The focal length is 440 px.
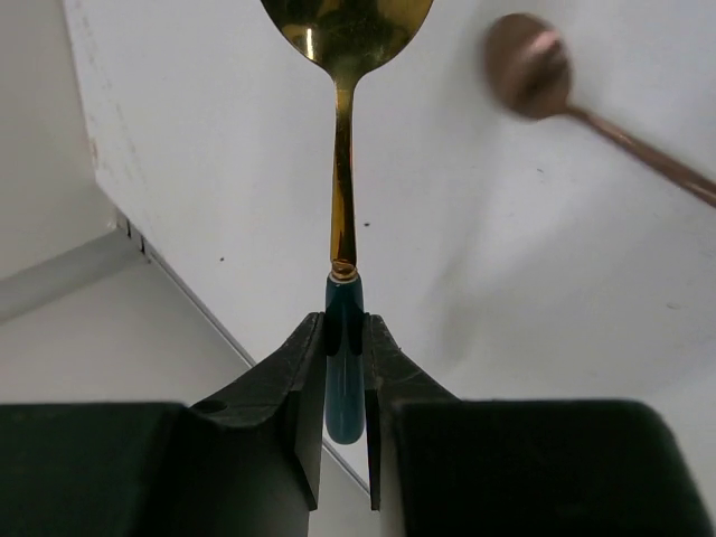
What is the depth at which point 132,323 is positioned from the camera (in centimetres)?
55.5

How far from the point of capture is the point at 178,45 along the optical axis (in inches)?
10.74

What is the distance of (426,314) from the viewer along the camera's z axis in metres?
0.243

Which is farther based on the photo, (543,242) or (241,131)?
(241,131)

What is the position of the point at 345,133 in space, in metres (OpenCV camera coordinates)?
(-0.004, -0.034, 0.106)

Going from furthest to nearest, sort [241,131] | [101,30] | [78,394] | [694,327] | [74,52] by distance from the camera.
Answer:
[78,394], [74,52], [101,30], [241,131], [694,327]

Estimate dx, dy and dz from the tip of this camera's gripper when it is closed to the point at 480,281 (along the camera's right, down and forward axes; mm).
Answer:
(63, -13, 59)

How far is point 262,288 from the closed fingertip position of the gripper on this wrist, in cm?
21.8

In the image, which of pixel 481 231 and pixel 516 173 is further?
pixel 481 231

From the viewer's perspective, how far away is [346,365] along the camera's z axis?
133 mm

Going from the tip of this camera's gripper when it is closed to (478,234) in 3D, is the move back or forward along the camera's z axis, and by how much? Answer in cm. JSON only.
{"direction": "forward", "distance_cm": 4.7}

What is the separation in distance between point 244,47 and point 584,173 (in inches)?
7.34

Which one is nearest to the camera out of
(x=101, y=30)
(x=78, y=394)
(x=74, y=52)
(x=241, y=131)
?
(x=241, y=131)

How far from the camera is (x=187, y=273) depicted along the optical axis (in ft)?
1.454

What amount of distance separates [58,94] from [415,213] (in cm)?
37.6

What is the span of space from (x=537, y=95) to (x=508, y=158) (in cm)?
2.6

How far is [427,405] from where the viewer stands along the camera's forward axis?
34 mm

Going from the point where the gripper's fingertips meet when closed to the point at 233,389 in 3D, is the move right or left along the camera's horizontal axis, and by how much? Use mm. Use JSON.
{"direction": "left", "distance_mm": 19}

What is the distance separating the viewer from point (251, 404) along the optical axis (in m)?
0.074

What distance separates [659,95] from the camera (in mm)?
131

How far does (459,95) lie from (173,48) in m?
0.205

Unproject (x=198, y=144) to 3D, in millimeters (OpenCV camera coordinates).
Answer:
(-117, -93, 313)

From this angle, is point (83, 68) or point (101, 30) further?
point (83, 68)

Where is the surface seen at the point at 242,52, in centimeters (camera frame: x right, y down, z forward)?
(-6.5, -12.3, 23.9)

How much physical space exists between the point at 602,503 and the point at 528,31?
0.156 metres

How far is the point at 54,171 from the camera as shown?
17.43 inches

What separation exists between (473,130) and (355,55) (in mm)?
90
